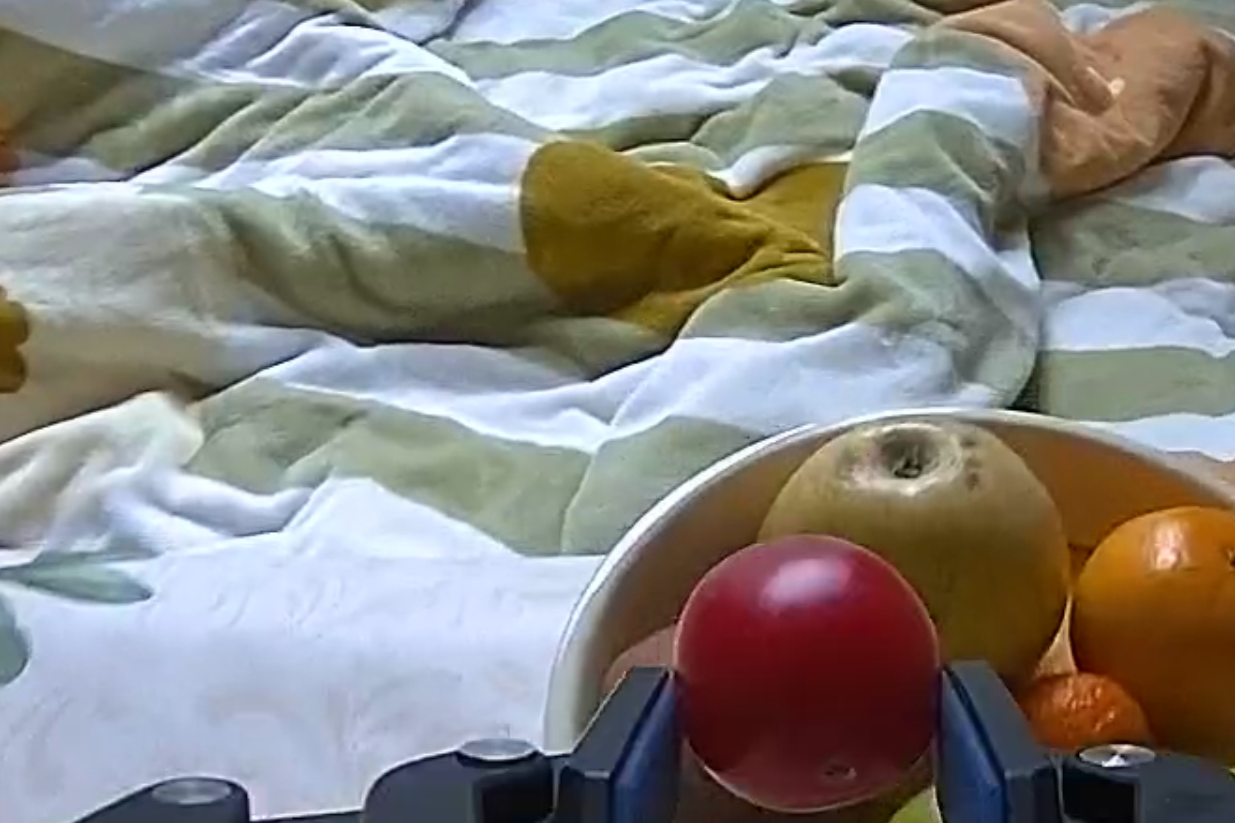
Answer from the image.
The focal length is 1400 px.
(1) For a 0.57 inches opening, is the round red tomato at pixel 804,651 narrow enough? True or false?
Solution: false
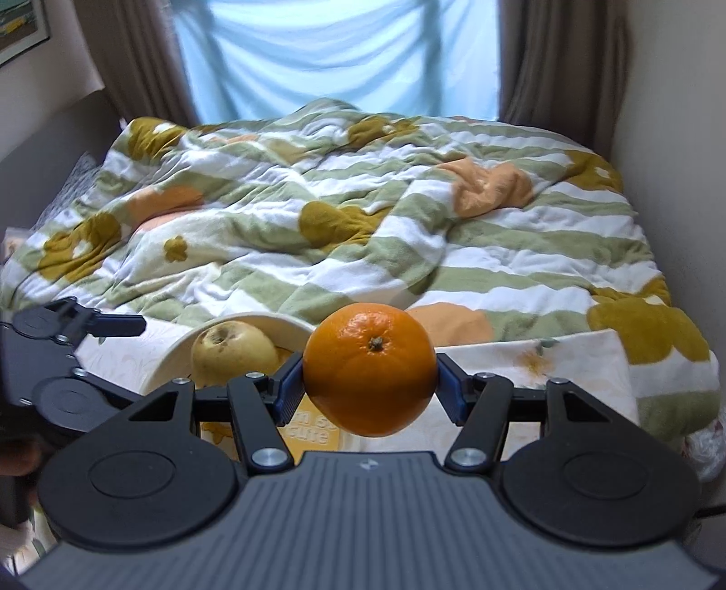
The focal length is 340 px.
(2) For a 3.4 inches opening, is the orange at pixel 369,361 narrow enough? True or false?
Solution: true
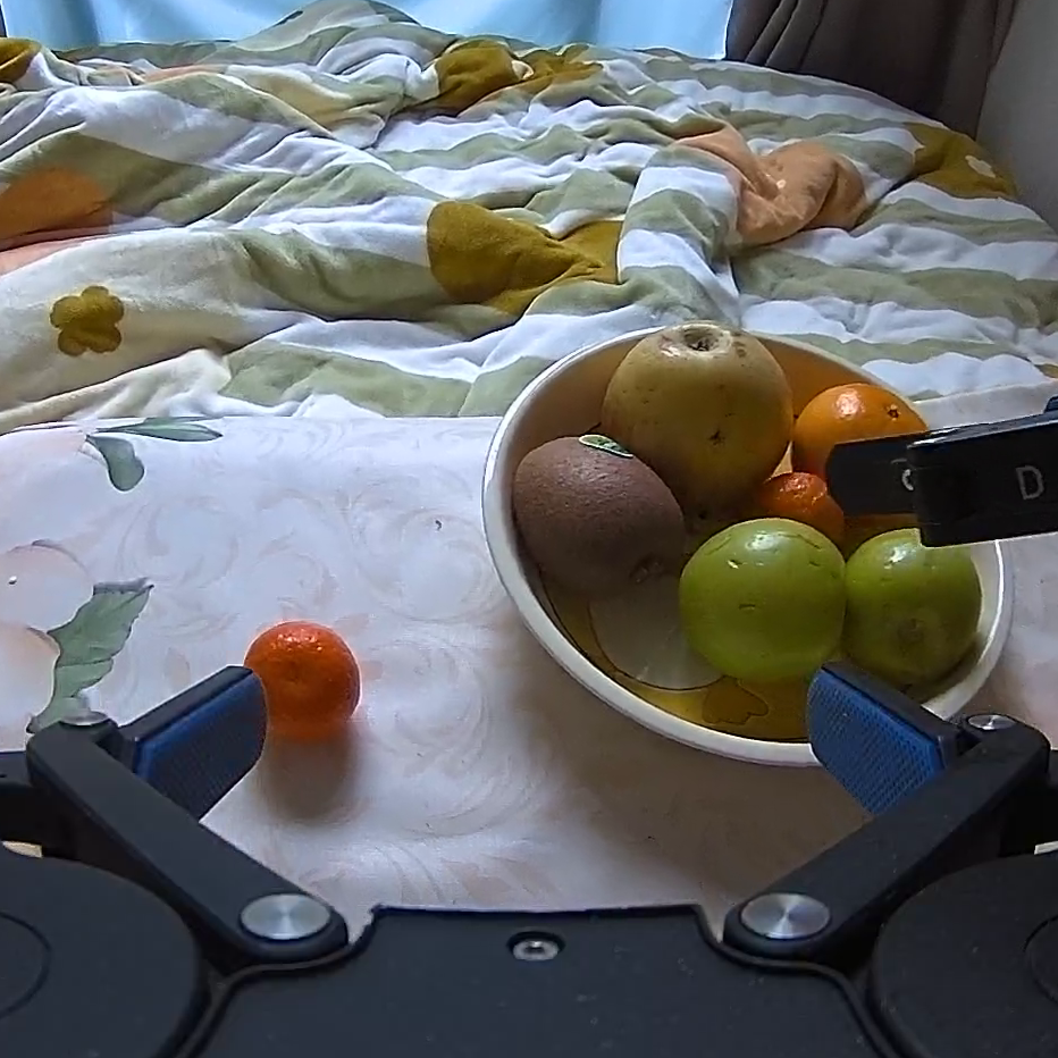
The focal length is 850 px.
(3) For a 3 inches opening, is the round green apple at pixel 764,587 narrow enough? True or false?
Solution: true
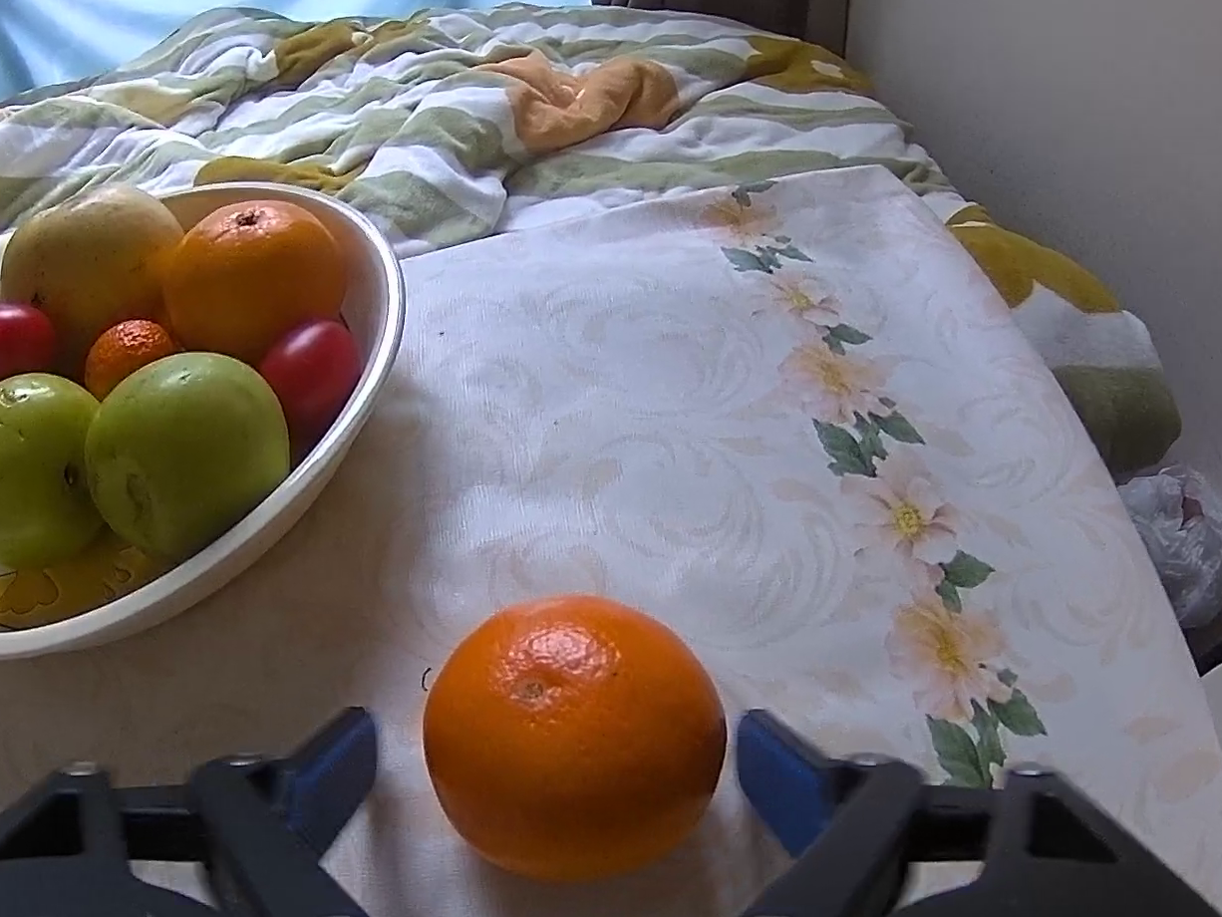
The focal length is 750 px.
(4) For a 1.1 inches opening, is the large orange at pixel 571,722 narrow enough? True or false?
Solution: false
